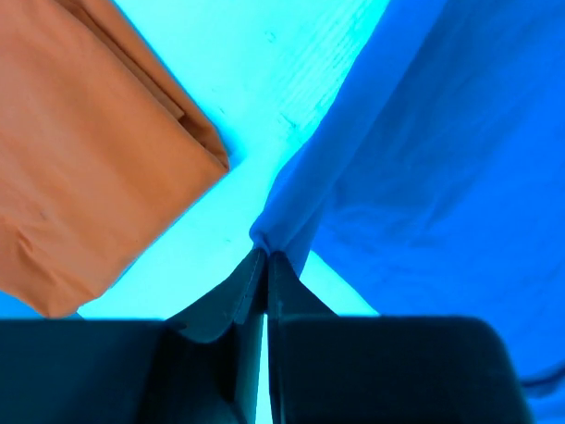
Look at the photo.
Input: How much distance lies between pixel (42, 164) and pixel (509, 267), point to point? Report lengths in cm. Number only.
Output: 30.3
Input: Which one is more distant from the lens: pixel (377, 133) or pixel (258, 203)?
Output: pixel (258, 203)
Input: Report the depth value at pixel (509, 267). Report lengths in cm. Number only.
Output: 20.0
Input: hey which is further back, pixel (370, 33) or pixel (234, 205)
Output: pixel (234, 205)
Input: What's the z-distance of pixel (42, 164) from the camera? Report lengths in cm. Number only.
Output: 24.7
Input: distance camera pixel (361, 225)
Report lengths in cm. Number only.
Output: 21.2
